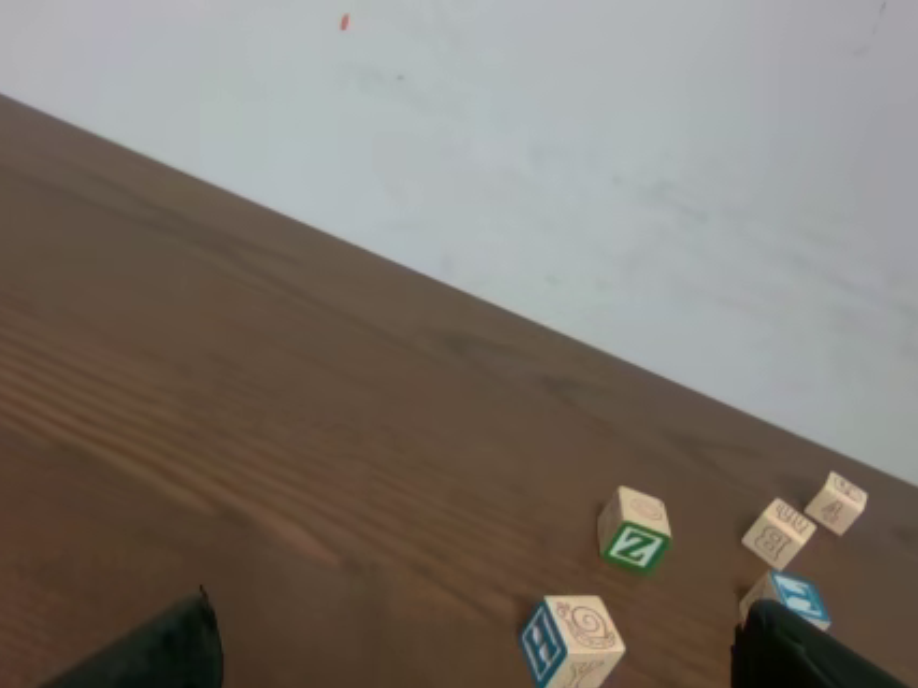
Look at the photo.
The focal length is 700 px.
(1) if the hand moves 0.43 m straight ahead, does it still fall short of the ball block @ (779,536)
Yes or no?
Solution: no
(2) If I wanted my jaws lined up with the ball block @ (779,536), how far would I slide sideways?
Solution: 0.186 m to the right
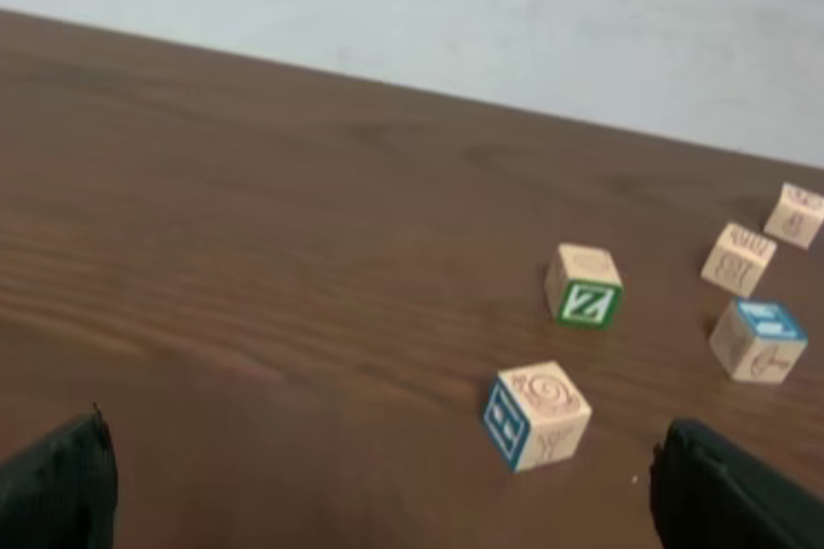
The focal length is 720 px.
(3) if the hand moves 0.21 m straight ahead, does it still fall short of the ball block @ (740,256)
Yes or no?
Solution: yes
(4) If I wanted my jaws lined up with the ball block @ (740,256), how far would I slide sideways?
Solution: 0.209 m to the right
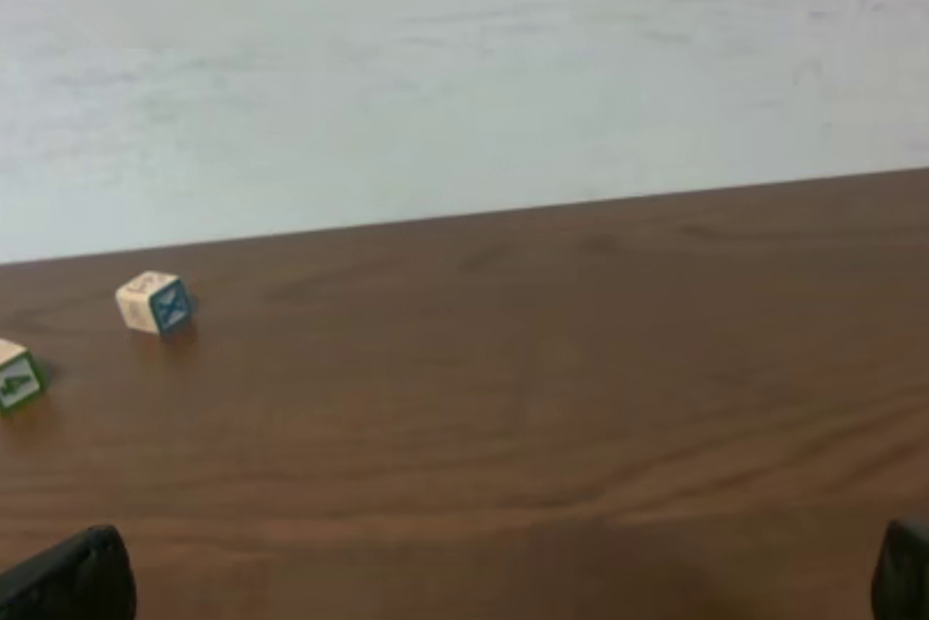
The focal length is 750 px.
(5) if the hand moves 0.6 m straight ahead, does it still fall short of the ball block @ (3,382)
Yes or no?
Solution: no
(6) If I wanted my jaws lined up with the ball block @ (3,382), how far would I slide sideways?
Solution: 0.285 m to the left
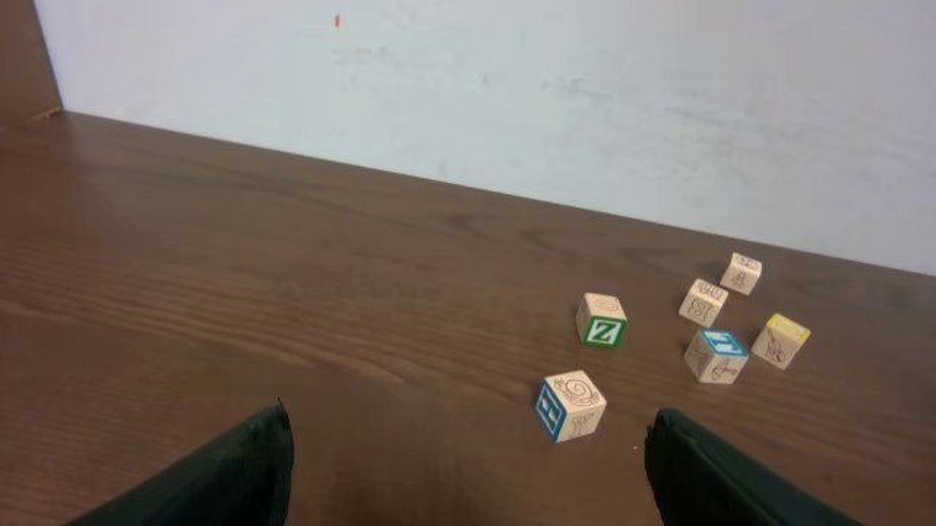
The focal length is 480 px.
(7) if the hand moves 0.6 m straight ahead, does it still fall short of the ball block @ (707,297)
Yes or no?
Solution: no
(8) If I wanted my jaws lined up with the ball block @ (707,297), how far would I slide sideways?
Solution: 0.210 m to the right
